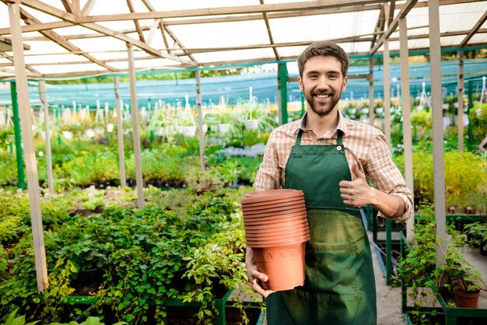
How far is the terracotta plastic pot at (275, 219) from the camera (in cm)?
158.6
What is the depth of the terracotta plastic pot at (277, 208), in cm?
158.3
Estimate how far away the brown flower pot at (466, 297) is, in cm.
273.0
